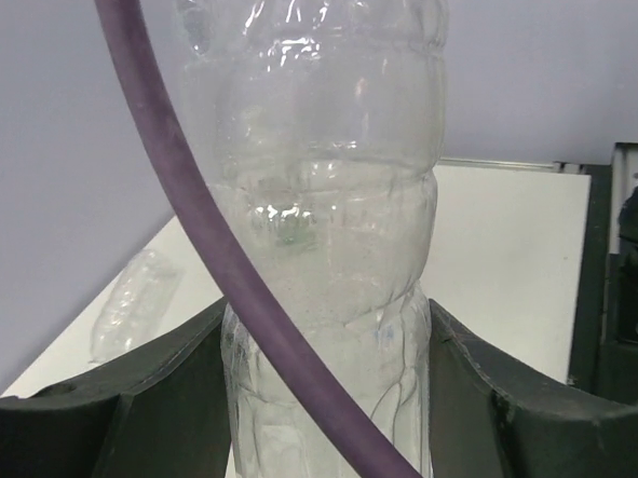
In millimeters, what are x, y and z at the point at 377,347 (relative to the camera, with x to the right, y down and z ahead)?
(14, 25, 107)

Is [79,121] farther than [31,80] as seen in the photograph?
Yes

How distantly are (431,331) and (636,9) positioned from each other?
717 mm

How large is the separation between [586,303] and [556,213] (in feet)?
0.57

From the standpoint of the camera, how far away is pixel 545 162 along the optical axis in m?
0.81

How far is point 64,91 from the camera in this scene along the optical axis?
0.69 m

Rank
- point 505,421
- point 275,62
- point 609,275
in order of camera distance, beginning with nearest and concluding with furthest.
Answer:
point 505,421 → point 275,62 → point 609,275

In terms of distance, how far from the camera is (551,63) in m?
0.70

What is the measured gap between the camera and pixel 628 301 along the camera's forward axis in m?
0.52

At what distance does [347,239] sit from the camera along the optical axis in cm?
10.0

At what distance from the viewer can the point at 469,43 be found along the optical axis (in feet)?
2.42

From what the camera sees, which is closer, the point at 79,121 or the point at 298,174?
the point at 298,174

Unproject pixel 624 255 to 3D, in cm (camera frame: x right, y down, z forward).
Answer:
(36.2, 1.9, 52.7)

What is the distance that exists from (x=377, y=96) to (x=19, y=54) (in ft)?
2.31

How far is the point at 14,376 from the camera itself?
69.3 centimetres

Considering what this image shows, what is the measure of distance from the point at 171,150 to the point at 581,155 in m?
0.86

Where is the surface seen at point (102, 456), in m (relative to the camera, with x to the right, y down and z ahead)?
(-0.028, 0.029, 0.062)

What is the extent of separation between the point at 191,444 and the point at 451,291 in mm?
553

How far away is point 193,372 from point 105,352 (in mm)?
628

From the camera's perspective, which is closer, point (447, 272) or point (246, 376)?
point (246, 376)

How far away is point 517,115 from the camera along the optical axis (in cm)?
78.1

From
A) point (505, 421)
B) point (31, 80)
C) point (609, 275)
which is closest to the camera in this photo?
point (505, 421)

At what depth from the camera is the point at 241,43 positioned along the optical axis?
9.7cm
